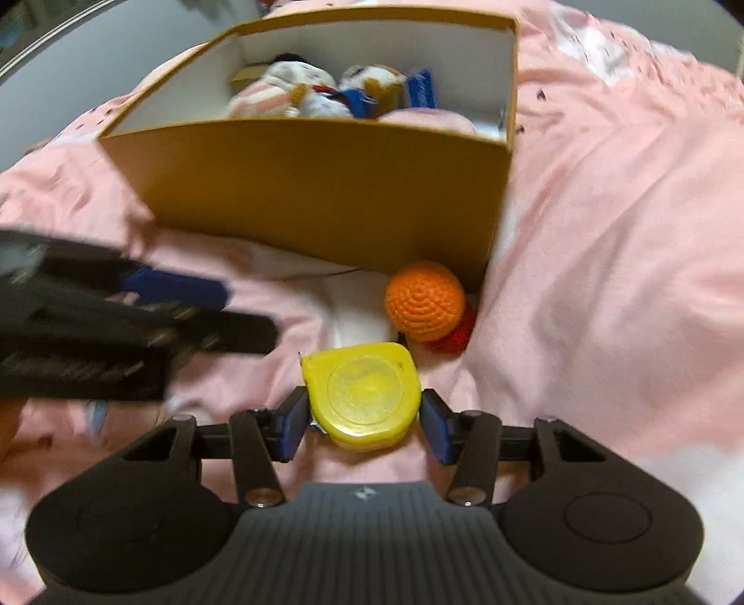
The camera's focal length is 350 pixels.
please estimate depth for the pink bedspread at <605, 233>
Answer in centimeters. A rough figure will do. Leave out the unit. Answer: 14
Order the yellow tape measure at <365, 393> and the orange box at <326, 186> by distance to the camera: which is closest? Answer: yellow tape measure
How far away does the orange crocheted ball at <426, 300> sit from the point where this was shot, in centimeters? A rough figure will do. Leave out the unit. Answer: 17
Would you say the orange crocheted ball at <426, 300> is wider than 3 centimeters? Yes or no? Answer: Yes.
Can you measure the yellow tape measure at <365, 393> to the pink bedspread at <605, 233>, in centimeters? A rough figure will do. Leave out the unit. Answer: 14
